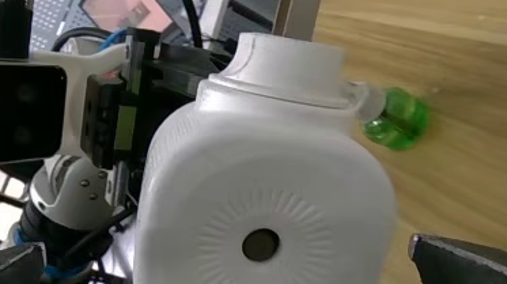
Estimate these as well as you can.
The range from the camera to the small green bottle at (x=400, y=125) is 40 cm.
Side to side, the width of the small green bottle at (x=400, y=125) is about 4 cm.
